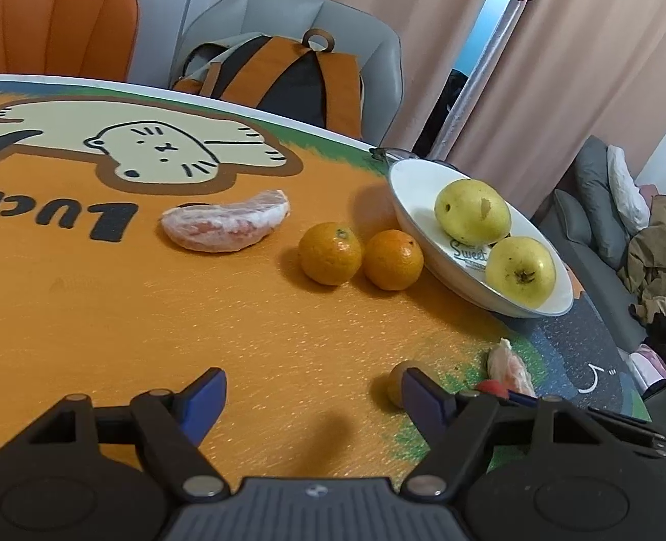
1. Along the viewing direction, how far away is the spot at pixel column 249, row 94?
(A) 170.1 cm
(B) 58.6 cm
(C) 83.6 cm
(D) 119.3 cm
(B) 58.6 cm
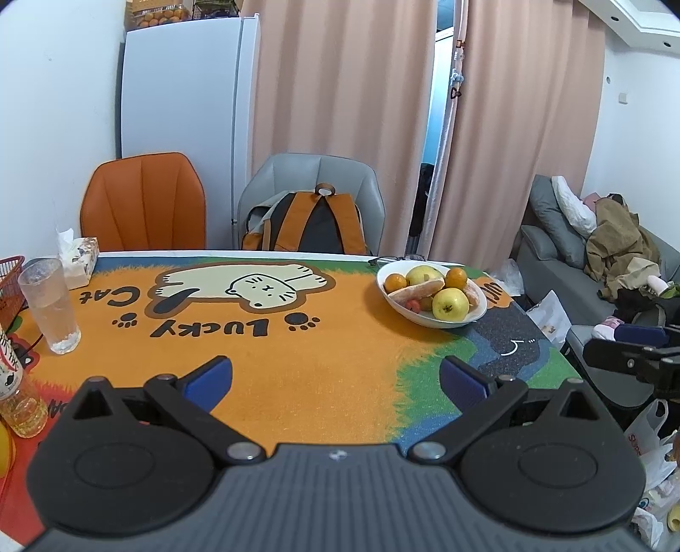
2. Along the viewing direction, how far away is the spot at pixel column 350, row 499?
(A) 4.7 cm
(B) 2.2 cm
(A) 4.7 cm
